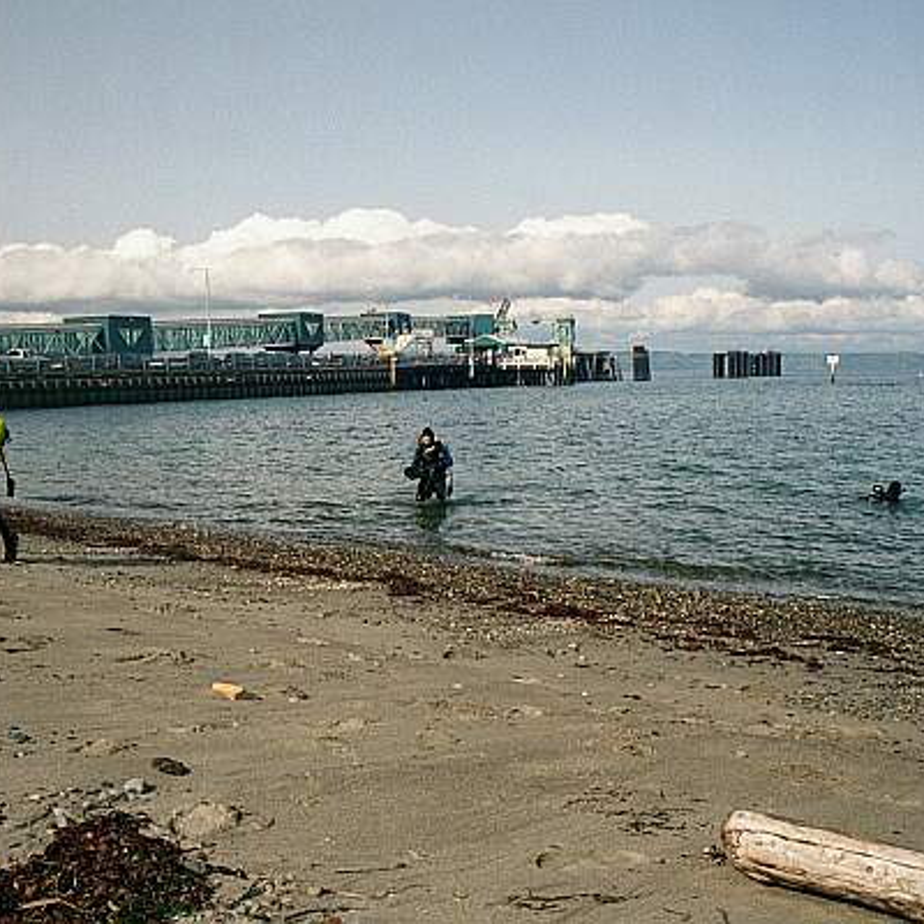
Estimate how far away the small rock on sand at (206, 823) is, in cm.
520.3
